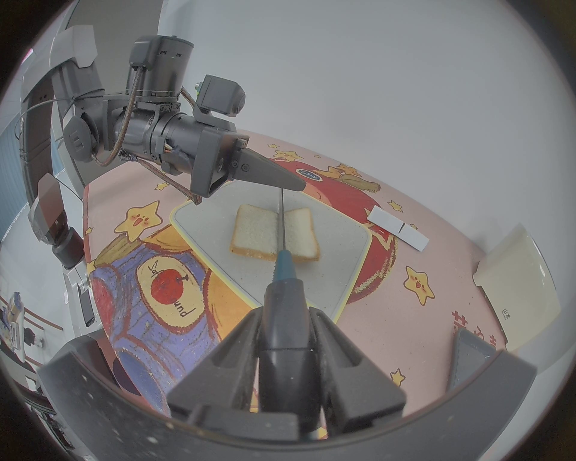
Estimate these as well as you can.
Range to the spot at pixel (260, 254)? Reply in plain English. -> The camera sees the spot at pixel (260, 254) at a depth of 6.5 inches.
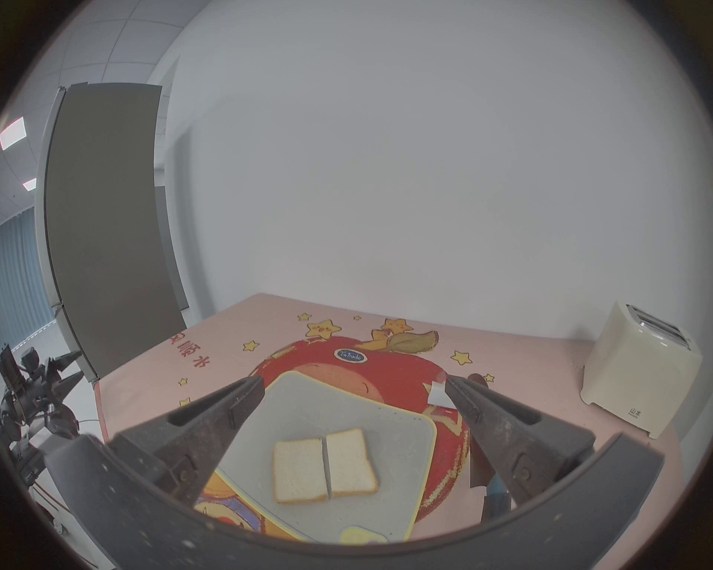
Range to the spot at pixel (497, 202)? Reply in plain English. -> The camera sees the spot at pixel (497, 202) at a depth of 12.2 inches.
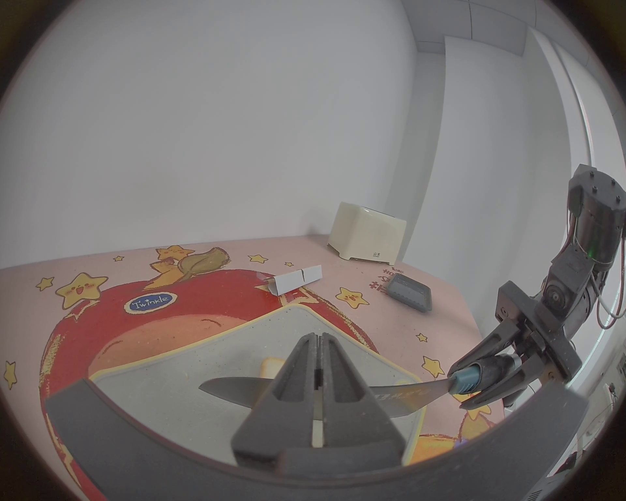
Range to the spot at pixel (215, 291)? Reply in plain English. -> The camera sees the spot at pixel (215, 291) at a depth of 8.3 inches.
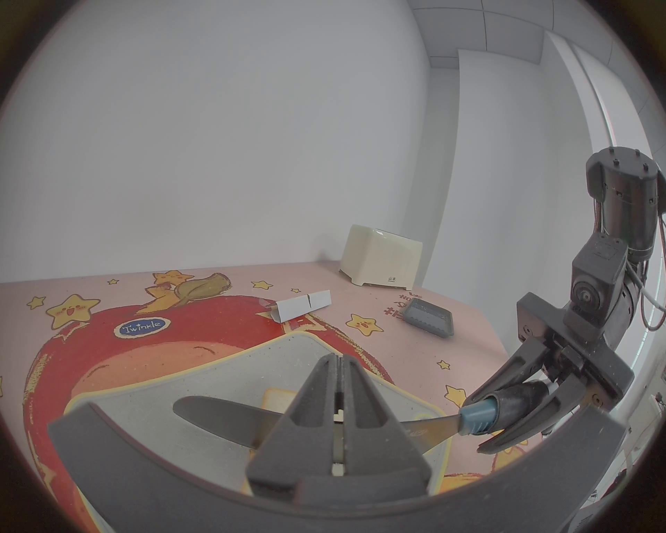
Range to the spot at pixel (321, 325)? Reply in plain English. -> The camera sees the spot at pixel (321, 325) at a depth of 10.0 inches.
